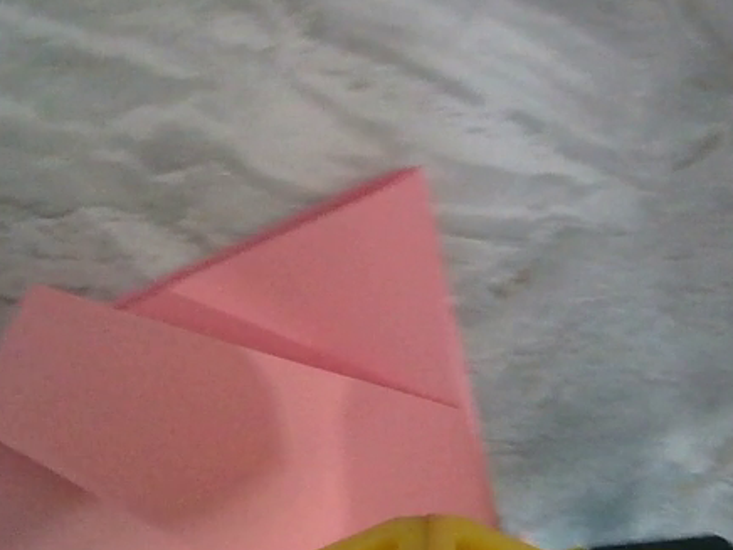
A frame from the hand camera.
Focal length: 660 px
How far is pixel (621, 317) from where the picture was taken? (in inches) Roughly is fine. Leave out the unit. 7
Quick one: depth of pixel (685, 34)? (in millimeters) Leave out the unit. 165
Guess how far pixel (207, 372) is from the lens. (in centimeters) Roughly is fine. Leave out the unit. 10
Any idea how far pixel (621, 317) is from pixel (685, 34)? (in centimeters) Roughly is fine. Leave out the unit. 7
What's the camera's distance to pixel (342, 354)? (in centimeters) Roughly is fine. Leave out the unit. 12
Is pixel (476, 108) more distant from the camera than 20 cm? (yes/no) No
